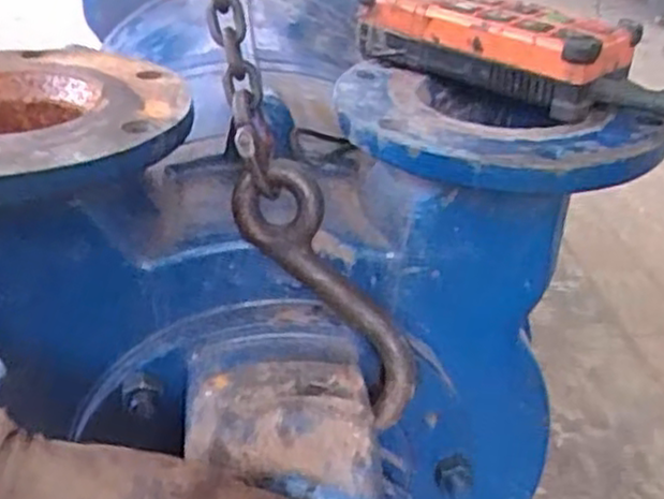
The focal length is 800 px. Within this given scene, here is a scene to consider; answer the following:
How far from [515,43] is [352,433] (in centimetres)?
23.1

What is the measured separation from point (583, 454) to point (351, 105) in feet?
2.101

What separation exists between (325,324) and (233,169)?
0.120 meters

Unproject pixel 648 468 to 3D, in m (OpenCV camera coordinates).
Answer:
(0.368, 0.254, 0.907)

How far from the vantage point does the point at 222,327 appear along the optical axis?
460 millimetres

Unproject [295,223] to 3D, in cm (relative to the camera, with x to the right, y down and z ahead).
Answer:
(-2.0, -1.4, 44.2)

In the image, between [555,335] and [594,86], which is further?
[555,335]

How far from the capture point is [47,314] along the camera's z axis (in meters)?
0.456

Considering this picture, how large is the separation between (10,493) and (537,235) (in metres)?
0.307

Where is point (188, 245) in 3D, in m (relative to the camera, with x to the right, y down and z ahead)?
(-0.081, -0.002, 0.458)

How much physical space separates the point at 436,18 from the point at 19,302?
29.0 cm

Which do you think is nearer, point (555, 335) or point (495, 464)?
point (495, 464)

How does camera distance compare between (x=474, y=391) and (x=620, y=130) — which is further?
(x=474, y=391)

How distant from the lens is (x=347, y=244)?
464 millimetres

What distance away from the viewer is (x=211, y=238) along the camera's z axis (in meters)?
0.460

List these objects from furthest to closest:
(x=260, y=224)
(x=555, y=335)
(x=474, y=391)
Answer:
(x=555, y=335)
(x=474, y=391)
(x=260, y=224)

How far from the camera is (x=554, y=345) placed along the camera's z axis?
1148 mm

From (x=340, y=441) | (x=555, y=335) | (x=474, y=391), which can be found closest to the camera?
(x=340, y=441)

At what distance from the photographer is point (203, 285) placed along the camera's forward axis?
1.506 feet

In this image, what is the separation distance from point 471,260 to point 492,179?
8.6 centimetres

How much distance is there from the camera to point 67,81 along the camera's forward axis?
1.567 feet

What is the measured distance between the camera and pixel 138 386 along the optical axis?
451 mm

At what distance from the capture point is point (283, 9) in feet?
2.905
